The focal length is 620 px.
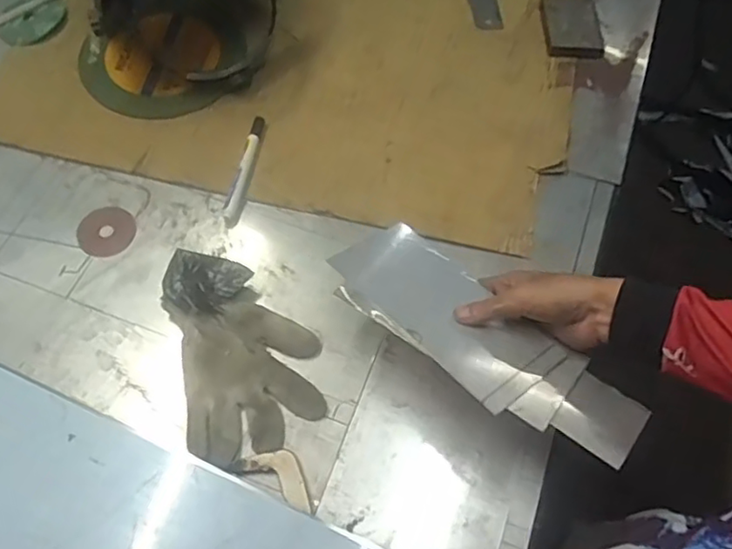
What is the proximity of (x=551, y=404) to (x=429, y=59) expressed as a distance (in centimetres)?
50.9

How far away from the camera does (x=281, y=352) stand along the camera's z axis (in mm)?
643

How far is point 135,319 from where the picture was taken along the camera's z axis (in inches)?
25.75

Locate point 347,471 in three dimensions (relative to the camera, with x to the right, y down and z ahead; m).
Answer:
(-0.018, 0.187, 0.592)

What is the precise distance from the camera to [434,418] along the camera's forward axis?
0.62 meters

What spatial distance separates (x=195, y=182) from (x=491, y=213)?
34.8 cm

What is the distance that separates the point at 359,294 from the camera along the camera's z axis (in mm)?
575

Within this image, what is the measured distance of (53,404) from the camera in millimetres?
580

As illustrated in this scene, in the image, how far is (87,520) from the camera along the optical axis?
1.765 ft

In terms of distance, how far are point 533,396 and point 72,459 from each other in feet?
1.34

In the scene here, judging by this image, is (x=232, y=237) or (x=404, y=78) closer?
(x=232, y=237)

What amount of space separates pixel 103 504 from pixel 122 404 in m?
0.10

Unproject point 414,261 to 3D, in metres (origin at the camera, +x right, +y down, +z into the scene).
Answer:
(0.047, -0.012, 0.609)

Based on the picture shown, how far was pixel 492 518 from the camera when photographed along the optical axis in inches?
22.62

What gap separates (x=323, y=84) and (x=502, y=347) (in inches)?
17.35

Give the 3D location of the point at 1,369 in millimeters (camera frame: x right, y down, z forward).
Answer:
(-351, 92, 601)

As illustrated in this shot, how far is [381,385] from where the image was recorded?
63.2 centimetres

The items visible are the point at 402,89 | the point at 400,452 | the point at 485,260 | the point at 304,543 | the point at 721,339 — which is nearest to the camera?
the point at 721,339

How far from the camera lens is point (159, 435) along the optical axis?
605 mm

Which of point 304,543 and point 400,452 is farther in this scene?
point 400,452

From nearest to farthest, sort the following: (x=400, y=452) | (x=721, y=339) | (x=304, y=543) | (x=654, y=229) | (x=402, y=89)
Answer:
(x=721, y=339)
(x=304, y=543)
(x=400, y=452)
(x=402, y=89)
(x=654, y=229)

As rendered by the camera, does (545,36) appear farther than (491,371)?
Yes

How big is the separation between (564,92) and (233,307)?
509 millimetres
